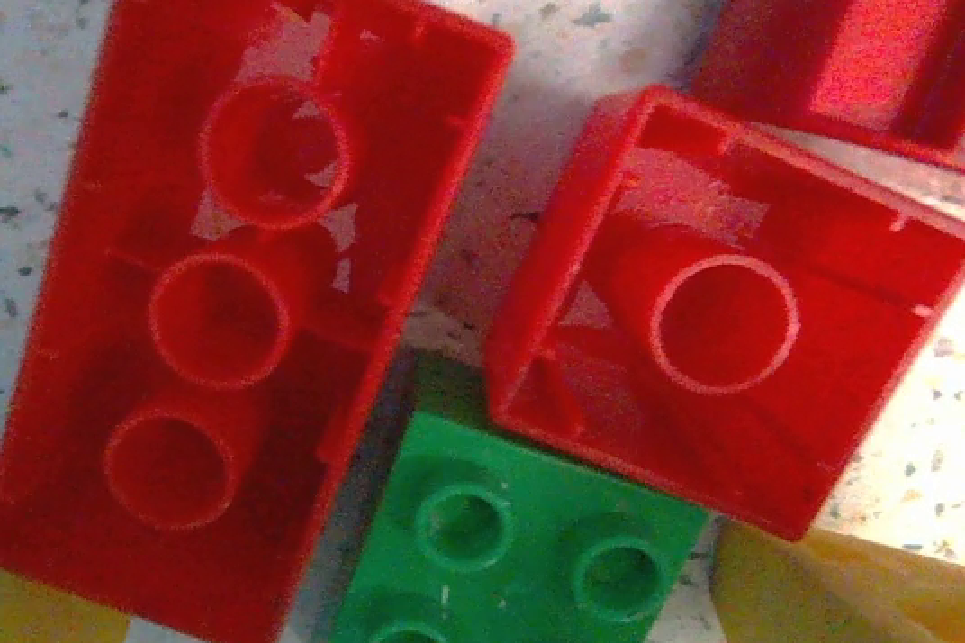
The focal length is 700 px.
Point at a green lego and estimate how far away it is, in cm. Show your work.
Position in the image: (505, 584)
Endpoints: (364, 541), (645, 636)
Size in pixels = sqrt((645 - 364)**2 + (636 - 541)**2) = 297 px
True size ~ 3.1 cm
Depth = focal length * true size / size in pixels = 700 * 3.1 / 297 = 7.3 cm
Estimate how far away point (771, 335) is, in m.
0.062
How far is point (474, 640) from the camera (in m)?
0.073
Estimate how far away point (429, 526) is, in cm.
6.8
